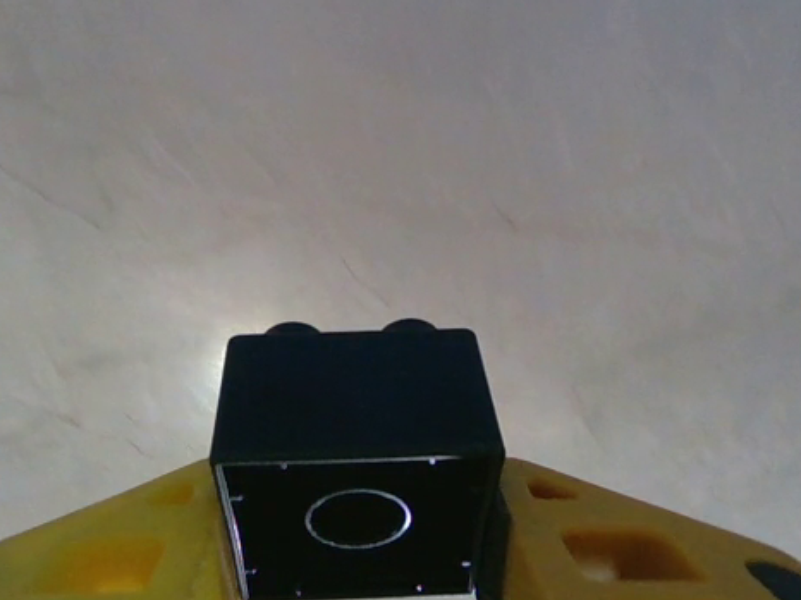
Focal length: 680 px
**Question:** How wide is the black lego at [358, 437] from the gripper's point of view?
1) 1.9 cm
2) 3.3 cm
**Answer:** 2

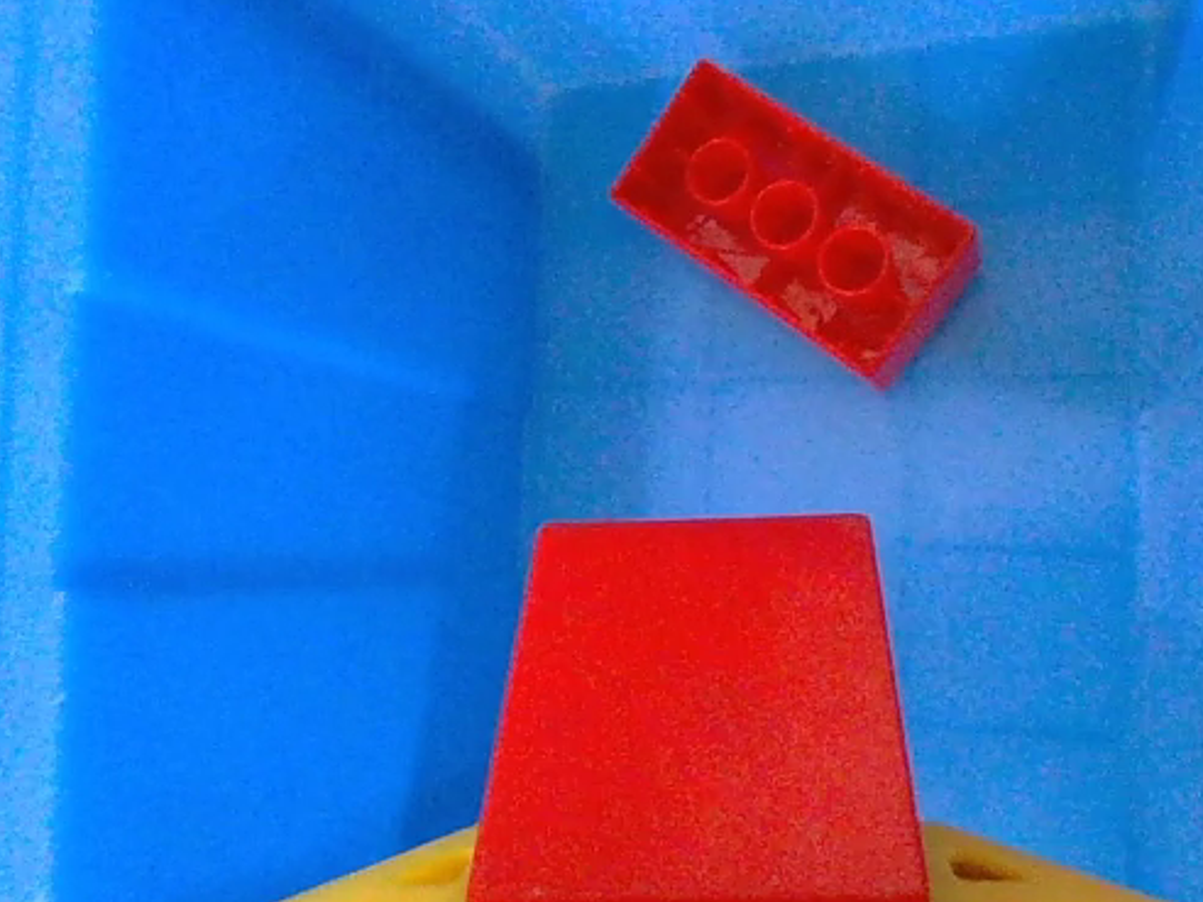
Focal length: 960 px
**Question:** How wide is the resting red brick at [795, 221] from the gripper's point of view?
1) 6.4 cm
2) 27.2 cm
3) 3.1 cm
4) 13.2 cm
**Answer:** 3

